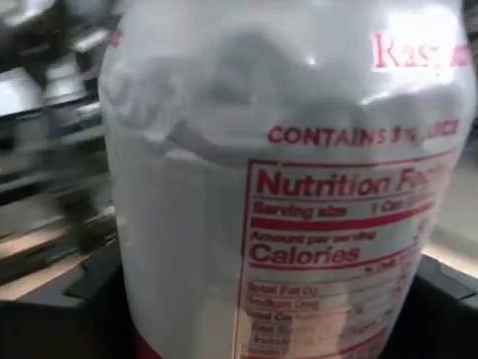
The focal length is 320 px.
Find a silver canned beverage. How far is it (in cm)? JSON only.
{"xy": [289, 105], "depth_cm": 4.7}
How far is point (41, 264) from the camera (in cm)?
62.3
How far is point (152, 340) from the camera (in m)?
0.068
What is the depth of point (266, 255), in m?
0.054
